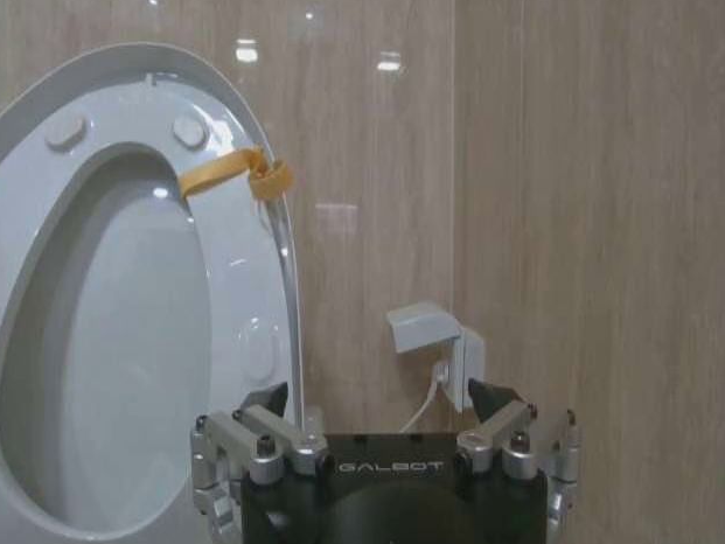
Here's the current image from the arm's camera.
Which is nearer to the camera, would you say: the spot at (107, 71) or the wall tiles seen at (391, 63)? the spot at (107, 71)
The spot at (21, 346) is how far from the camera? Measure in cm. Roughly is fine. 38 cm
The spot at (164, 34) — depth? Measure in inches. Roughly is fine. 27 in
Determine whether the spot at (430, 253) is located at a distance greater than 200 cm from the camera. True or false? false
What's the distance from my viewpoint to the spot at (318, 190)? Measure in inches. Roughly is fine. 28 in
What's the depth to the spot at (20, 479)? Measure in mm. 365 mm
